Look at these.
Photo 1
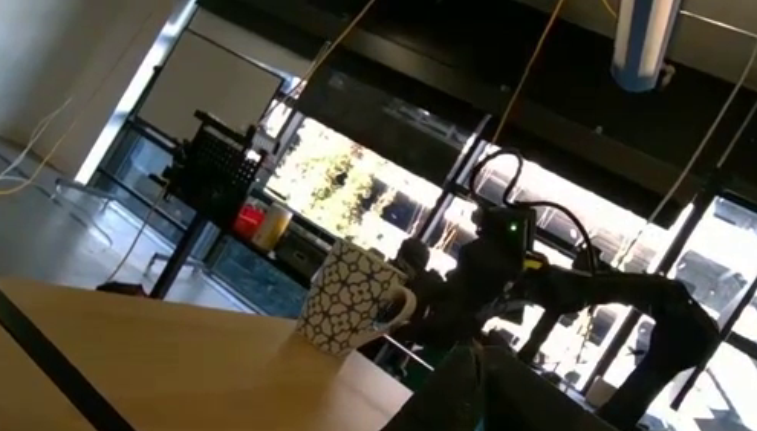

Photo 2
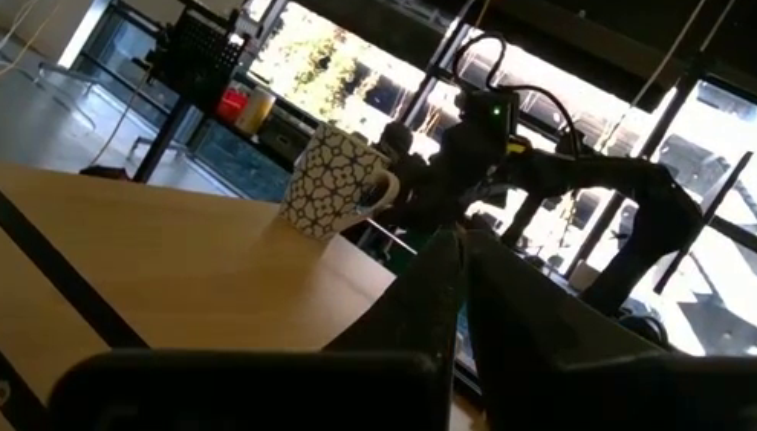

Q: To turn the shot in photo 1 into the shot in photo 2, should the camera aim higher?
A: no
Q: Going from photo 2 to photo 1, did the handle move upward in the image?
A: no
